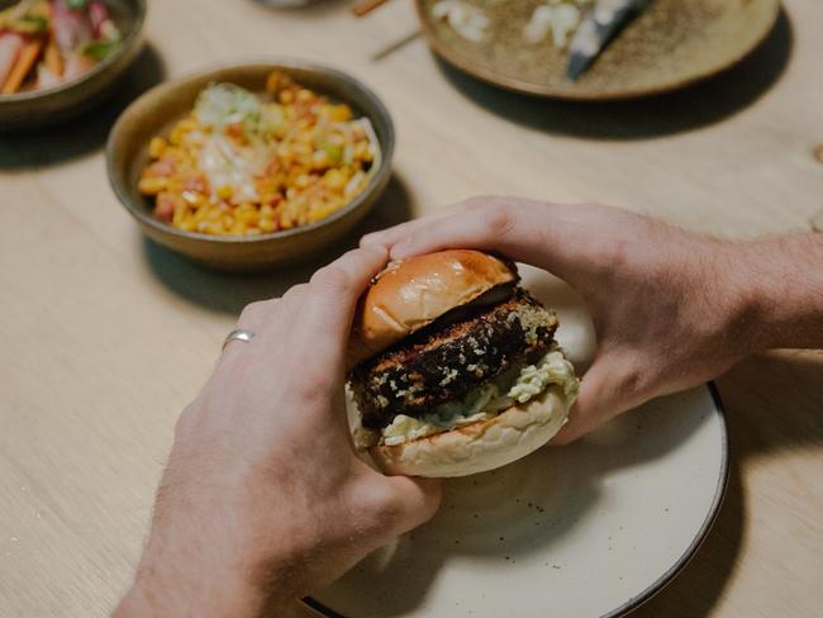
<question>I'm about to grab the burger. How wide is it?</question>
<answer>90 millimeters</answer>
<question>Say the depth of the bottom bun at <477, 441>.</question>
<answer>487 millimeters</answer>
